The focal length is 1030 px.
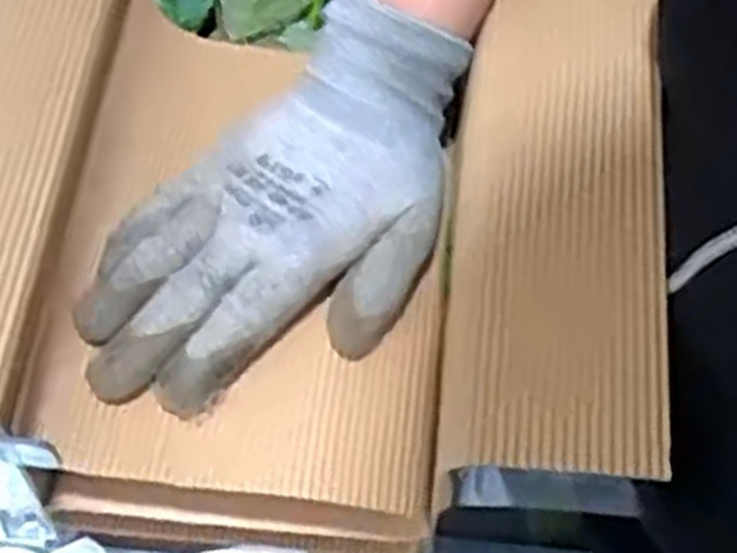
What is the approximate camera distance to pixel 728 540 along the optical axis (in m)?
0.32

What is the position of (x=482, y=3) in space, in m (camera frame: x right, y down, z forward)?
(0.045, -0.108, 0.403)

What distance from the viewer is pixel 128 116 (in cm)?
46.5

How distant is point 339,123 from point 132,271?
0.315 feet

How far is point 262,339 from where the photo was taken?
381 millimetres

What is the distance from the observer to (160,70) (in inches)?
18.24

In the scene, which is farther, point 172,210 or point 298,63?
point 298,63

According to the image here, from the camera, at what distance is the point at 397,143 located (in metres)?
0.39

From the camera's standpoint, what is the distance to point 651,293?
33.5cm

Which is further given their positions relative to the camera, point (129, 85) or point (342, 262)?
point (129, 85)

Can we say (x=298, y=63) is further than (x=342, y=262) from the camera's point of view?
Yes

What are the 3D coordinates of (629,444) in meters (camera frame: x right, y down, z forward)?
(0.077, 0.050, 0.306)

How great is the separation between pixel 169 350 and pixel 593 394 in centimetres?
15.5

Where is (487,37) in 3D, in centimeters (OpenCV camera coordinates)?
(4.6, -9.4, 40.0)

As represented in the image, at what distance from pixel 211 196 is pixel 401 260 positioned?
79 mm

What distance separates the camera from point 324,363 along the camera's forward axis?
39.0 centimetres

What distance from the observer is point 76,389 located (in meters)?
0.37

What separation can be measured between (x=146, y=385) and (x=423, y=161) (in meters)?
0.13

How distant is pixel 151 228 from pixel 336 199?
0.07 metres

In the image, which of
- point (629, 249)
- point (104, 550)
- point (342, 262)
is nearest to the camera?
point (629, 249)

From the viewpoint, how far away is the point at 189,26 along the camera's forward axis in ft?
1.52

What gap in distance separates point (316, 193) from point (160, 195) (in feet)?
0.21

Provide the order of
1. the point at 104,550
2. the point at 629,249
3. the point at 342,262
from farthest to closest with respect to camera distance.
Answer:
the point at 104,550
the point at 342,262
the point at 629,249
